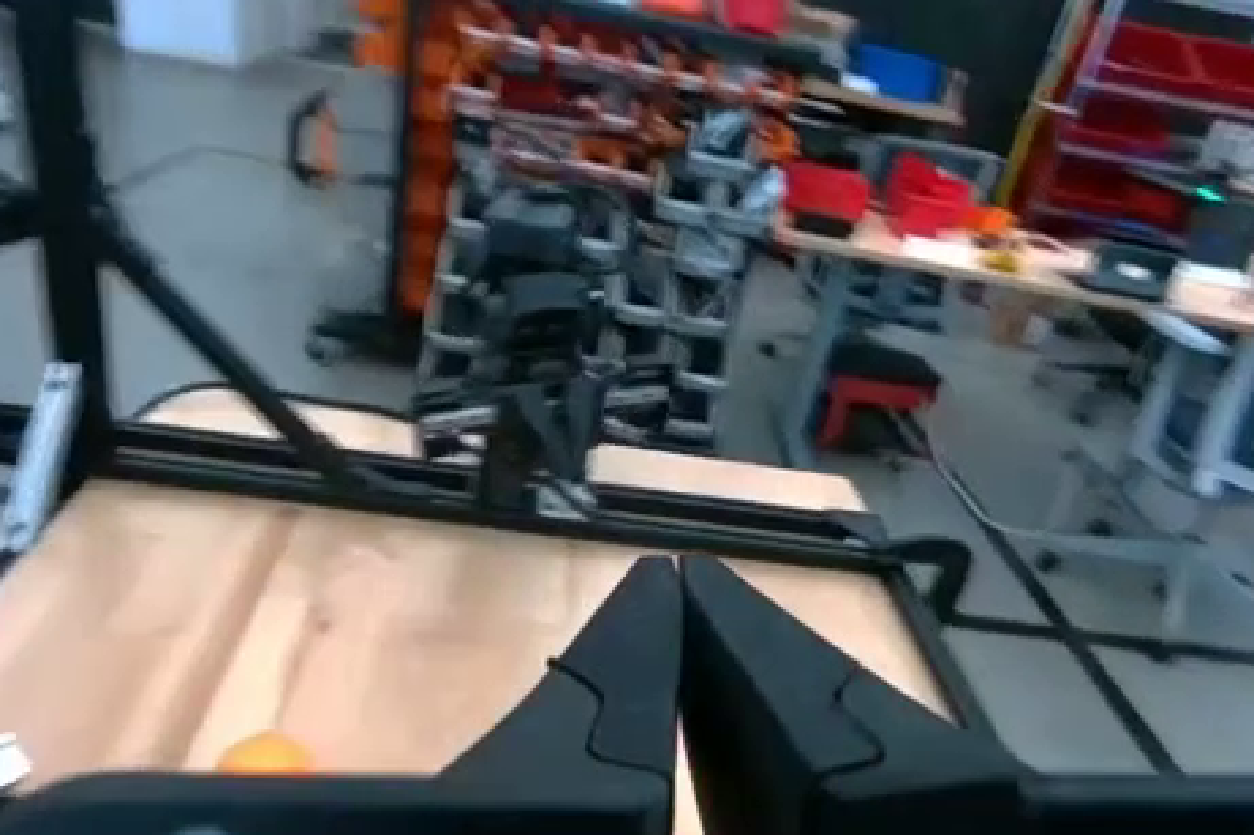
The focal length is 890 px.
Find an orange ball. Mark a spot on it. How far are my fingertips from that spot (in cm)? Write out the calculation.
Where the fingertips would meet: pixel (669, 591), depth ~ 10.9 cm
Orange ball: pixel (251, 749), depth ~ 50.2 cm
Ahead = object depth - fingertip depth = 50.2 - 10.9 = 39.3 cm
Right of the fingertips ~ -20.1 cm
Down from the fingertips ~ 15.8 cm
Straight-line distance = sqrt(ahead**2 + right**2 + down**2) = sqrt(39.3**2 + (-20.1)**2 + 15.8**2) = 46.9 cm
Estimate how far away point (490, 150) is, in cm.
216.3
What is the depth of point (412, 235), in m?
2.58
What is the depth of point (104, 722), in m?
0.54
